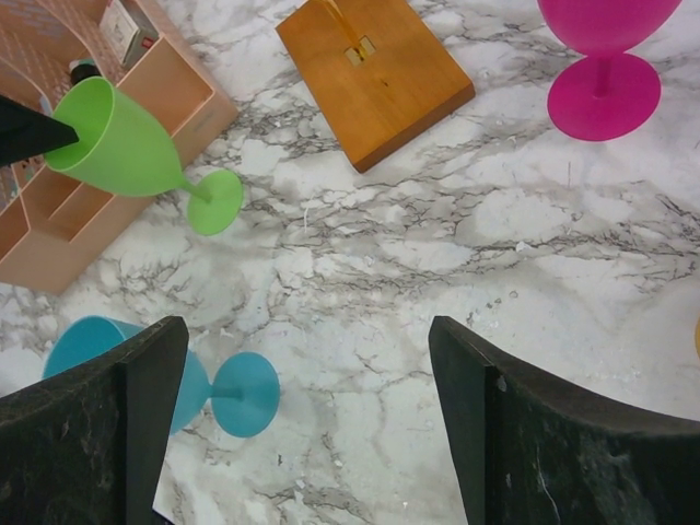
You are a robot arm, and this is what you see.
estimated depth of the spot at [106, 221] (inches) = 20.9
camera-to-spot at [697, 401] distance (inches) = 11.5
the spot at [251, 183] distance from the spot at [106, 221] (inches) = 7.3
